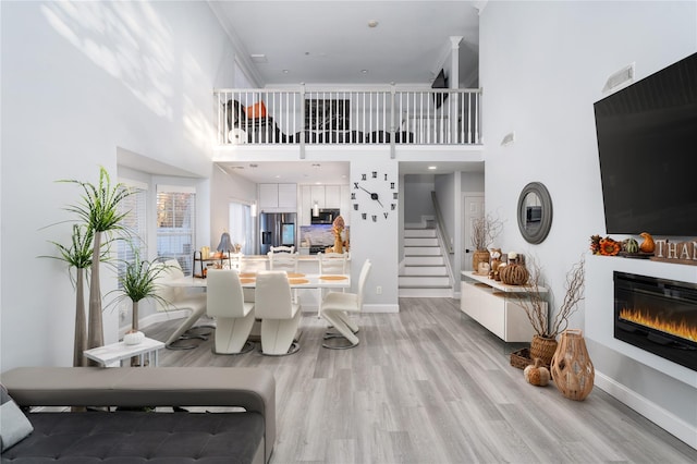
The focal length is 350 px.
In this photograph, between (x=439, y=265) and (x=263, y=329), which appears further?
(x=439, y=265)

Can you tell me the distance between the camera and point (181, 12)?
4652 mm

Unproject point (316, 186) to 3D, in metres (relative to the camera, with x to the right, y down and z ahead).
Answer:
(-0.82, -1.16, 8.88)

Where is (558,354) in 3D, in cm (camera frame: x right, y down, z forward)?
(176, 103, 290)

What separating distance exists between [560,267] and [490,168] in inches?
92.4

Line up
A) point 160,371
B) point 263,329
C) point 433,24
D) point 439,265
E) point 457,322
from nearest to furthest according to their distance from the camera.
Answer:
point 160,371, point 263,329, point 457,322, point 433,24, point 439,265

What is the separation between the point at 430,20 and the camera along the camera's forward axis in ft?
20.7

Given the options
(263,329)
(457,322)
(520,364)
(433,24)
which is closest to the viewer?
(520,364)

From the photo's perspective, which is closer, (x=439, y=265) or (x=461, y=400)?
(x=461, y=400)

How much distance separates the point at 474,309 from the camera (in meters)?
4.66

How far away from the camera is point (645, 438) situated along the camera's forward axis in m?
2.27

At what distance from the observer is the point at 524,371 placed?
10.7ft

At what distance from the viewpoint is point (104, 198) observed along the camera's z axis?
2.45 m

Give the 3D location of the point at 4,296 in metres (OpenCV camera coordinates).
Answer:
(-2.16, 0.41, 2.18)

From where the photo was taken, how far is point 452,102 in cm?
666

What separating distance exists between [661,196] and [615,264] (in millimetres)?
542

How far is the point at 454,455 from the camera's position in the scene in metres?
2.10

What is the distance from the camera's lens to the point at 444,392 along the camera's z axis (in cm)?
293

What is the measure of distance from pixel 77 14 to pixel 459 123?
6.62m

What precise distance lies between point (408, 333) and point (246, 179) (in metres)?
5.21

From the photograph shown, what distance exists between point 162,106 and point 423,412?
435 centimetres

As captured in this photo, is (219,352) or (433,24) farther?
(433,24)

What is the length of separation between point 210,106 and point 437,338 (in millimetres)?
5010
